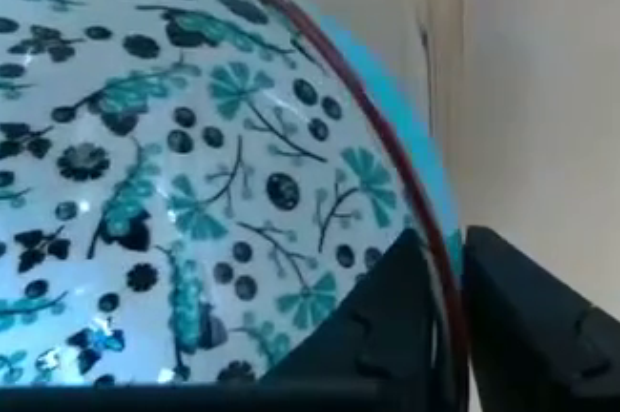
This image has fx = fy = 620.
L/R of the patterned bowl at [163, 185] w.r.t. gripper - Left
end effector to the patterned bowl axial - 0.040 metres
